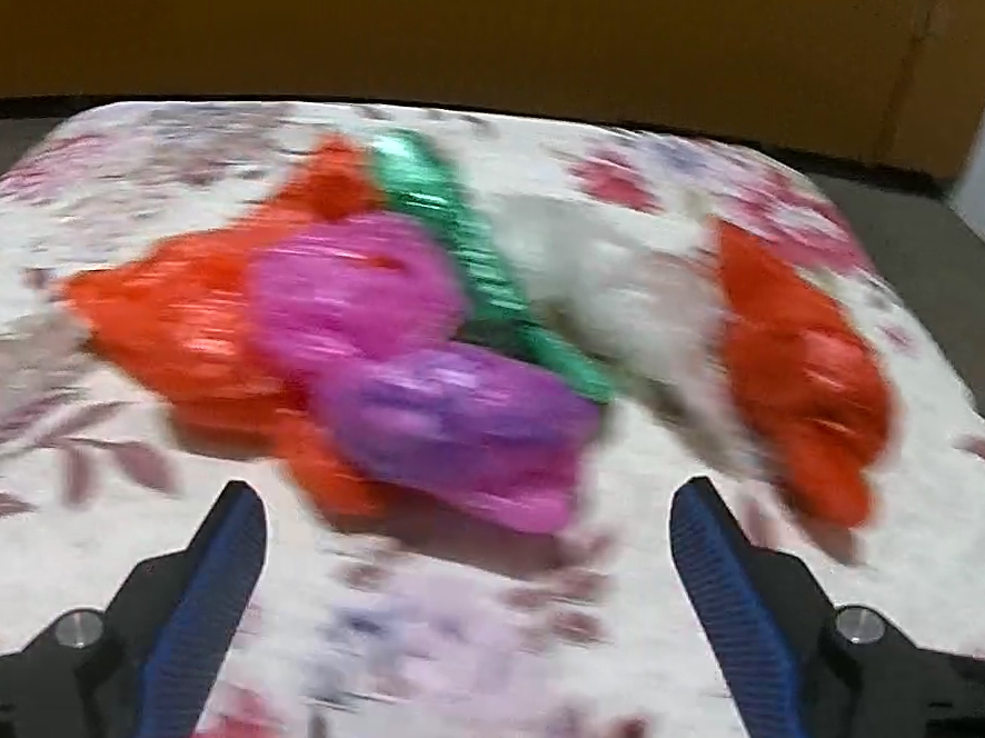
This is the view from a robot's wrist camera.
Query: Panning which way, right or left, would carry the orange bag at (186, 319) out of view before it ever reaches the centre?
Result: right
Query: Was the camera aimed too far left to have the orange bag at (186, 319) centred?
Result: no
